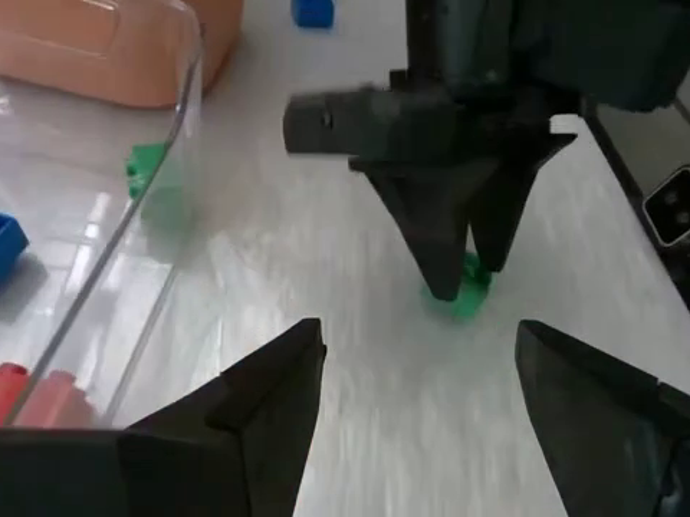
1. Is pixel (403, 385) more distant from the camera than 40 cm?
no
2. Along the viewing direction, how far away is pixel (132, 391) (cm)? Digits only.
21.0
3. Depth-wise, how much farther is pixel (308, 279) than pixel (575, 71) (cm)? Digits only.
9.9
